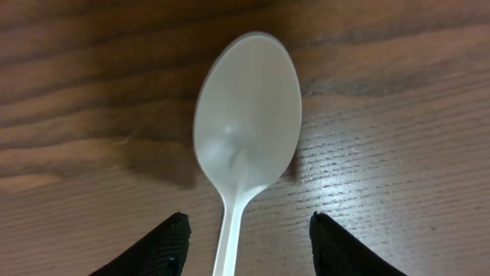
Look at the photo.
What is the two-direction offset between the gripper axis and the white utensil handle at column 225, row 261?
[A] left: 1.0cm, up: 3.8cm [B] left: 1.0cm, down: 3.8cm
[B] left: 1.0cm, down: 3.8cm
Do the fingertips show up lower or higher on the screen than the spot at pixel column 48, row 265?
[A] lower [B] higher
[B] higher
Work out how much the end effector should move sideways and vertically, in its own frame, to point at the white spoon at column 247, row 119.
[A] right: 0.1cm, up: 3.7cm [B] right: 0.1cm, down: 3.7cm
[A] right: 0.1cm, up: 3.7cm
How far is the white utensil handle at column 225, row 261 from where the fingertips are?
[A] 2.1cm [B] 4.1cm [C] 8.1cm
[B] 4.1cm
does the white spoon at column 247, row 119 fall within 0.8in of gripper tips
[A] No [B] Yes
[A] No
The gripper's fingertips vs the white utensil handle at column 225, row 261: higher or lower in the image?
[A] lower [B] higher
[B] higher
